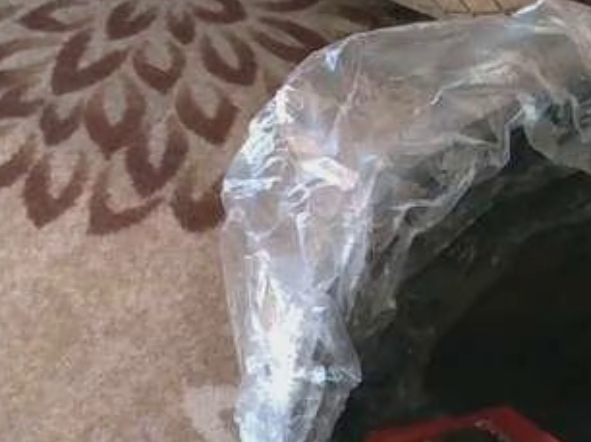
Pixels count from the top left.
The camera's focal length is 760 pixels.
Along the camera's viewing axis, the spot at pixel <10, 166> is 58.8 centimetres out.
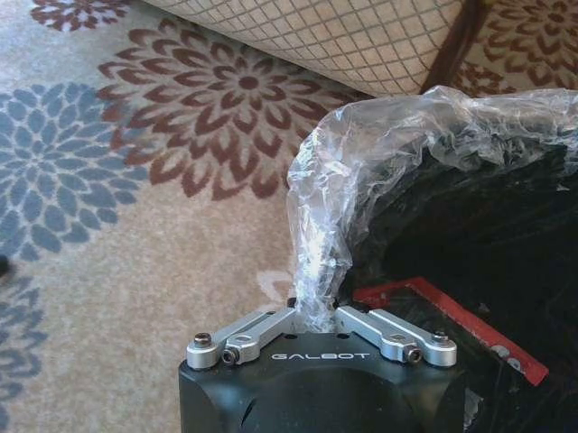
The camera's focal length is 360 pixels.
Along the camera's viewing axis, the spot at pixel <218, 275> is 51.4 centimetres out.
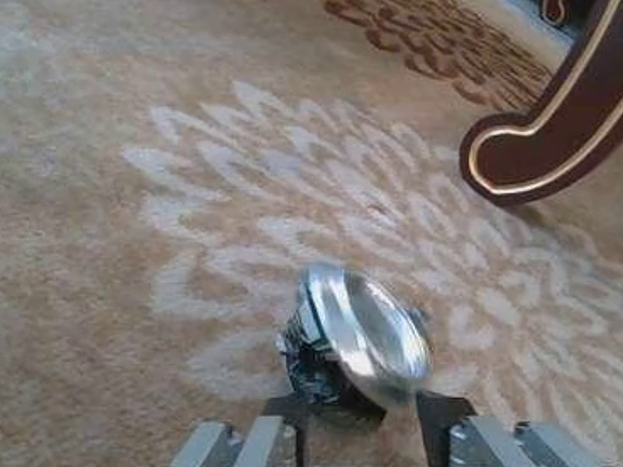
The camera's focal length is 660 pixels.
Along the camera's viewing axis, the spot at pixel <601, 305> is 47.8 centimetres out.
